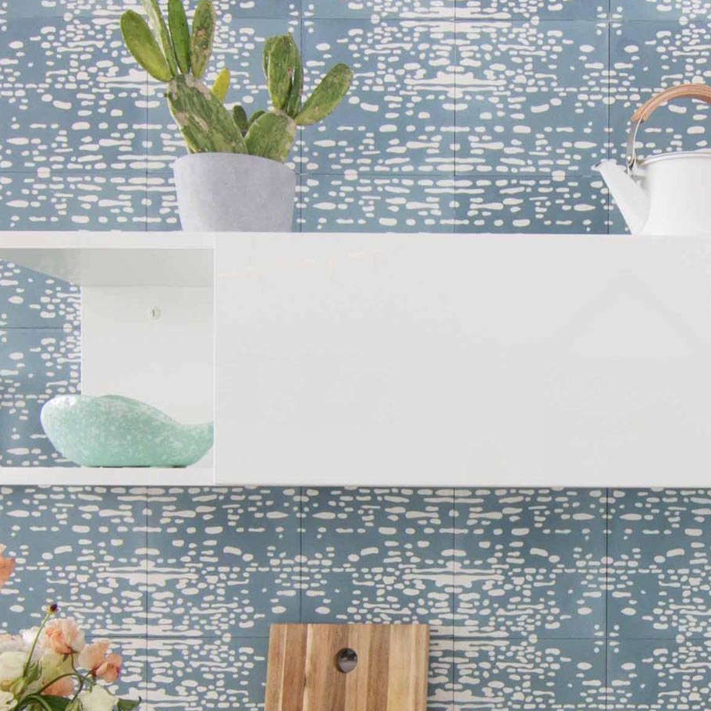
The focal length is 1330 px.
Question: how far between the green ceramic fish figurine at (121, 432) and the gray concrete planter pot at (234, 193)
[metres] Number only.
Answer: 0.32

Question: What's larger, the gray concrete planter pot or the green ceramic fish figurine?
Answer: green ceramic fish figurine

Question: Depth estimate for the green ceramic fish figurine, please. [metres] Number only.
Answer: 1.62

